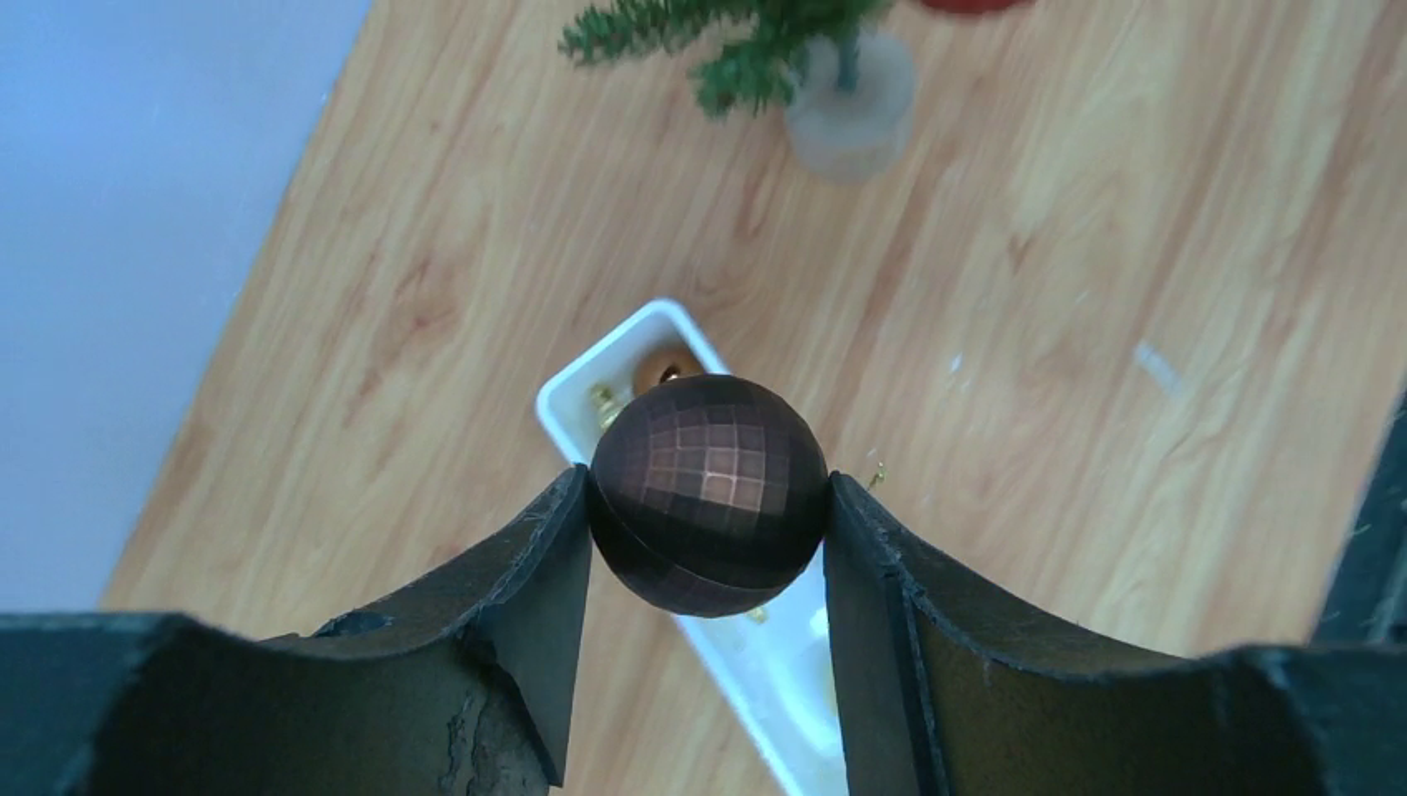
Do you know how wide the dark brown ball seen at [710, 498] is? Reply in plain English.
Maybe 4.3 centimeters.
